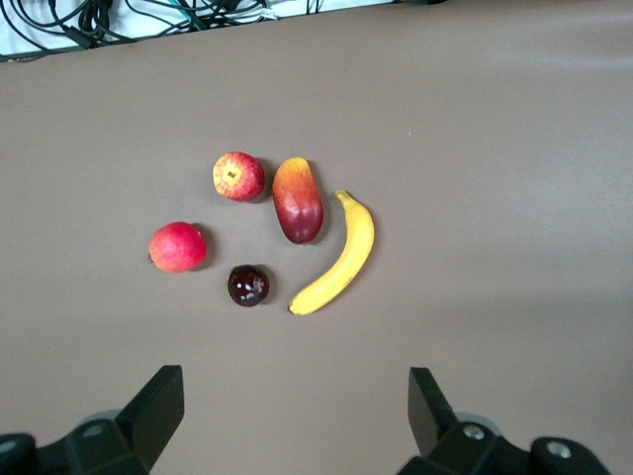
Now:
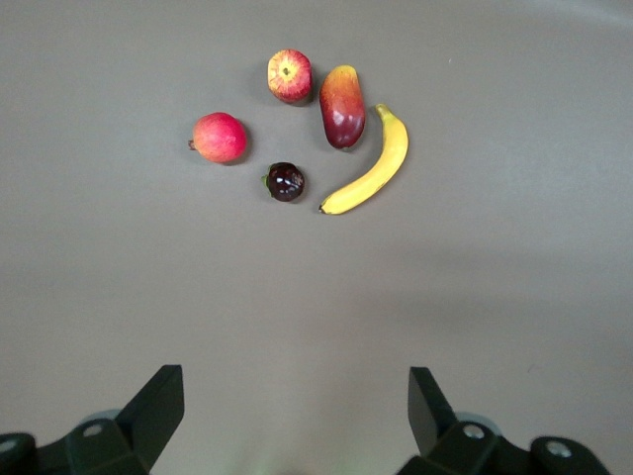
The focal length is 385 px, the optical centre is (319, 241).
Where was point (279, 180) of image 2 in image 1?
[239, 286]
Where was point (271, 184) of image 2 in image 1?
[232, 291]
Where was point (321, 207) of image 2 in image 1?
[289, 308]
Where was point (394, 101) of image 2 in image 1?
[355, 184]
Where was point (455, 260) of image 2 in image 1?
[451, 352]
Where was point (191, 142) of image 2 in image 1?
[149, 255]
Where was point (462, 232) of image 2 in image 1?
[454, 318]
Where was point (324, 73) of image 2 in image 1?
[276, 168]
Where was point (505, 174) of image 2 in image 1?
[495, 248]
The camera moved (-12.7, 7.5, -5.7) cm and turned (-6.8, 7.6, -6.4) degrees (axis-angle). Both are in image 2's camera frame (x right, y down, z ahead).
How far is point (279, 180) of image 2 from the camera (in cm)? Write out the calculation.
Same point in image 1: (239, 286)
Lens distortion: small
Corrected for the turn = (239, 286) rotated by (6.8, -7.6, 6.4) degrees = (182, 229)
Parallax in x = 182 - 279 = -97 px
Pixels from centre = 182 - 319 = -137 px
Depth = (focal length * move right - pixels from centre * move ahead) / parallax = (385 * (-12.7) - (-137) * (-5.7)) / (-97) = (-4889.5 - 780.9) / (-97) = -5670.4 / (-97) = 58.5 cm
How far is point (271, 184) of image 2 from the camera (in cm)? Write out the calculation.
Same point in image 1: (232, 291)
Lens distortion: small
Corrected for the turn = (232, 291) rotated by (6.8, -7.6, 6.4) degrees = (174, 233)
Parallax in x = 174 - 271 = -97 px
Pixels from centre = 174 - 319 = -145 px
Depth = (focal length * move right - pixels from centre * move ahead) / parallax = (385 * (-12.7) - (-145) * (-5.7)) / (-97) = (-4889.5 - 826.5) / (-97) = -5716 / (-97) = 58.9 cm
